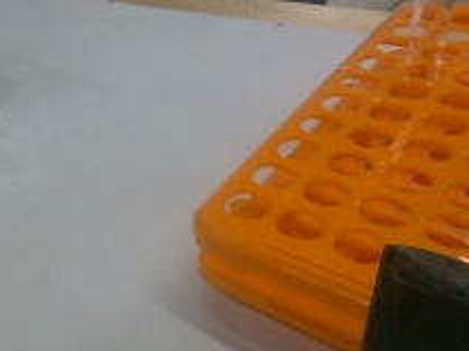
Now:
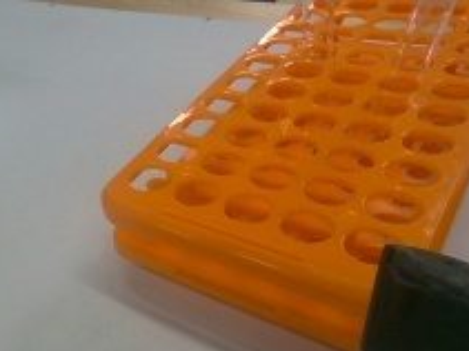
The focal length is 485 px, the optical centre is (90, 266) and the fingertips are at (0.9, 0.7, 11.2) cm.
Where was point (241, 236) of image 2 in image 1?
[349, 276]
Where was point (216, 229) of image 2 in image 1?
[326, 268]
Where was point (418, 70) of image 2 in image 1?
out of view
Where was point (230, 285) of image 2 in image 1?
[330, 324]
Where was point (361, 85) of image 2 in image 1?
out of view
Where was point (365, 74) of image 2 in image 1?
out of view
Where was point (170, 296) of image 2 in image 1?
[255, 327]
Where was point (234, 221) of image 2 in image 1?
[345, 259]
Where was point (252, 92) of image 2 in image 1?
[350, 112]
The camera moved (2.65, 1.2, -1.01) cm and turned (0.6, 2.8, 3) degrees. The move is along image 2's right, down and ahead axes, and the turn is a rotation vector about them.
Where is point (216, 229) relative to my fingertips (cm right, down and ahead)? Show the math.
Same point in image 1: (326, 268)
Lens distortion: small
With the camera's turn undone = (326, 268) rotated by (-0.6, -2.8, -3) degrees = (297, 262)
Shift in x = 297 − 216 = 81 px
Pixels from centre = 297 − 90 = 207 px
Depth = (focal length × move right − pixels from centre × move ahead) / shift = (485 × 2.65 − 207 × (-1.01)) / 81 = (1285.25 − (-209.07)) / 81 = 1494.32 / 81 = 18.4 cm
Right of the camera = (x − centre x) × depth / focal length = (216 − 90) × 18.4 / 485 = 4.8 cm
Down from the camera = (y − centre y) × depth / focal length = (229 − 266) × 18.4 / 485 = -1.4 cm
Offset = (right, down, depth) − fingertips = (4.8, -1.4, 18.4) − (0.9, 0.7, 11.2) = (3.9, -2.1, 7.2) cm
Is that point where the fingertips would close? no
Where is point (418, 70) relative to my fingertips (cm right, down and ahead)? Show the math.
Same point in image 1: out of view, so can't triangulate
Depth ≈ 23.2 cm
Right of the camera ≈ 15.9 cm
Down from the camera ≈ -9.5 cm
Offset = (right, down, depth) − fingertips = (15.9, -9.5, 23.2) − (0.9, 0.7, 11.2) = (15.0, -10.2, 12.0) cm
Is that point where the fingertips would close? no
